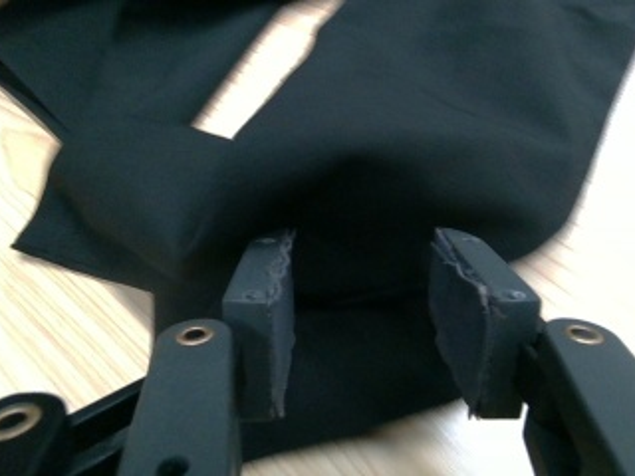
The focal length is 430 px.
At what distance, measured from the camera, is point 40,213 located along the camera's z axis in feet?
0.50

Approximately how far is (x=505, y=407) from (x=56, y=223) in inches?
5.65

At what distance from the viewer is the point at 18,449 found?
2.02 inches

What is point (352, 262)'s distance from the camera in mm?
115

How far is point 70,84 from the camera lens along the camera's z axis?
0.615 feet

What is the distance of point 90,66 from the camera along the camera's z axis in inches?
7.55

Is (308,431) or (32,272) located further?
(32,272)

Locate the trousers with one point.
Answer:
[383, 127]

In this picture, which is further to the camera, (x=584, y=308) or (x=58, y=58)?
(x=58, y=58)

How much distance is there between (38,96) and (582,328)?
0.691 feet

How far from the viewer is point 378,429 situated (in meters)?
0.09

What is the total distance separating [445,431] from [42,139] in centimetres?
18.2

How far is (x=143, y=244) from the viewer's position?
11.6 cm

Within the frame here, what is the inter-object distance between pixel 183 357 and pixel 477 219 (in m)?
0.09

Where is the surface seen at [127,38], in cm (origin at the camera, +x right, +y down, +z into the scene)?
(-8.8, -9.3, 20.1)

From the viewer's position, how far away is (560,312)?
0.417 ft

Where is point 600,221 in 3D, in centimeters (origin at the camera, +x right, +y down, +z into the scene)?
(9.3, -0.5, 13.9)

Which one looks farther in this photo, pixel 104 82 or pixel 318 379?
pixel 104 82
